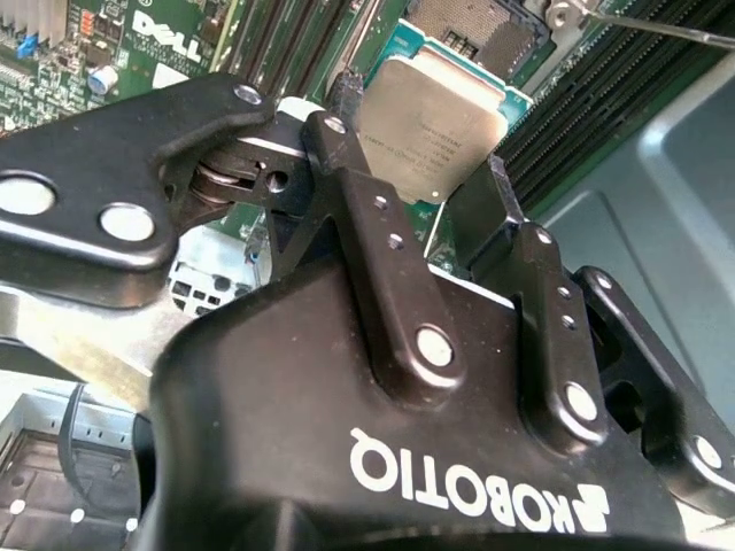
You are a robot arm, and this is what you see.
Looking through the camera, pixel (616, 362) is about 10.0 cm away.
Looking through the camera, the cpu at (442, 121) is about 12.6 cm away.
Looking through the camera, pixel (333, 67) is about 18.3 cm away.
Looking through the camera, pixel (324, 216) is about 8.6 cm away.
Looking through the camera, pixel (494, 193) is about 12.5 cm away.
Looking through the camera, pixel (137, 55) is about 18.3 cm away.
